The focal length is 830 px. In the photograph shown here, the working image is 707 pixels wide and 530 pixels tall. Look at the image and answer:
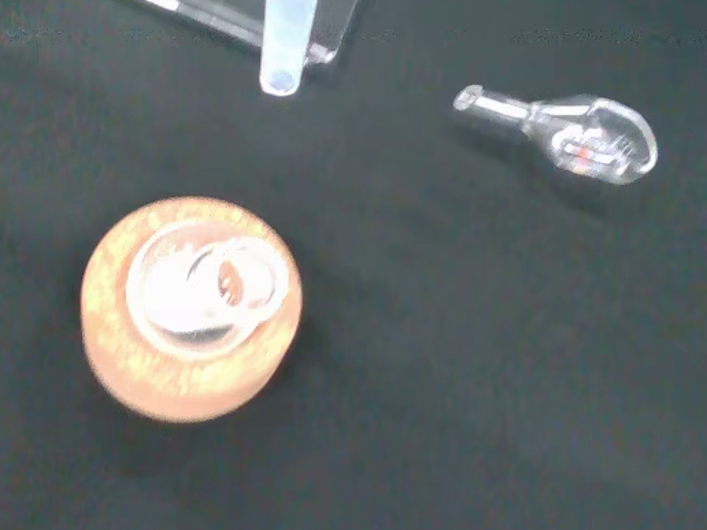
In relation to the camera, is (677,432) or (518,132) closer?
(677,432)

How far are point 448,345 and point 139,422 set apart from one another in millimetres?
133

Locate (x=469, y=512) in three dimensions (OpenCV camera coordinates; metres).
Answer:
(0.047, 0.100, 0.339)

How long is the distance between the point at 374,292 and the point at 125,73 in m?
0.15

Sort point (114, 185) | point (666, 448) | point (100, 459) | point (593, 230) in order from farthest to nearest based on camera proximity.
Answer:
point (593, 230), point (666, 448), point (114, 185), point (100, 459)

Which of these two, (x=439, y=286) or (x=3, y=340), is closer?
(x=3, y=340)

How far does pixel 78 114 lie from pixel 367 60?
14.1 cm

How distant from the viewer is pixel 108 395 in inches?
12.54

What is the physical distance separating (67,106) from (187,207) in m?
0.08

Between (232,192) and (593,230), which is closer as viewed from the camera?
(232,192)

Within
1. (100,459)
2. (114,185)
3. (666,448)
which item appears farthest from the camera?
(666,448)

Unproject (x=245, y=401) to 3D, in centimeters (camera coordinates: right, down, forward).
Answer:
(-4.2, 5.3, 32.8)

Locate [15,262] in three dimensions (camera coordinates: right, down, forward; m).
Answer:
(-0.129, -0.001, 0.329)

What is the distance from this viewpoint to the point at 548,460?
14.09 inches

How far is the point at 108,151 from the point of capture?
14.09 inches

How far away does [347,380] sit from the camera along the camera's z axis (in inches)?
13.65

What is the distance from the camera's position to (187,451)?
31.8 centimetres

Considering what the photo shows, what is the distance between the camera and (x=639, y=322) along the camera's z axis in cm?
40.0

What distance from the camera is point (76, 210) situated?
13.52 inches

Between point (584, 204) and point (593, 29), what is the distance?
11.9cm

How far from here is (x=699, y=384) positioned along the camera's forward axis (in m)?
0.40

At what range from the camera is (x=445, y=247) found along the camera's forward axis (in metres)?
0.39

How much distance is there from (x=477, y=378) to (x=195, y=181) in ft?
0.49
